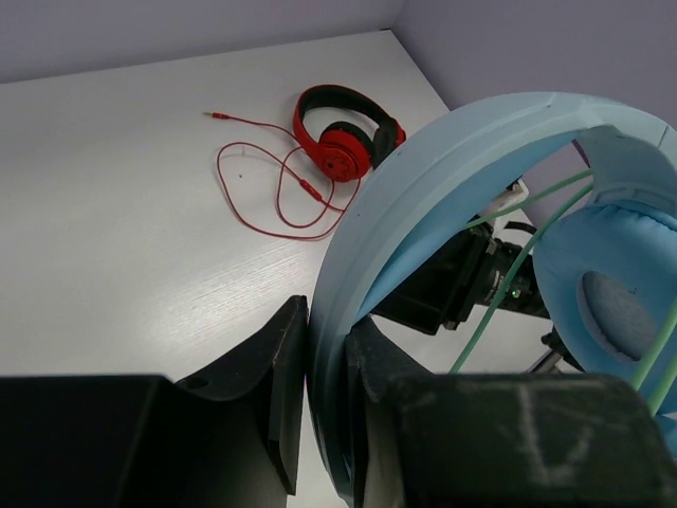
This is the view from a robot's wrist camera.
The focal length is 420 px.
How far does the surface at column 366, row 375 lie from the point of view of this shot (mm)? Approximately 78 millimetres.
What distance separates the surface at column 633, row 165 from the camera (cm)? Approximately 15.2 centimetres.
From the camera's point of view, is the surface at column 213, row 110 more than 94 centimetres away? No.
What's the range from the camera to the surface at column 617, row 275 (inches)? Approximately 6.9 inches.
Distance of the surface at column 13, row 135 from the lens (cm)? Approximately 50.4 centimetres.
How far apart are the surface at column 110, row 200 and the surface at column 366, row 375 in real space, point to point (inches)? Approximately 21.2 inches.
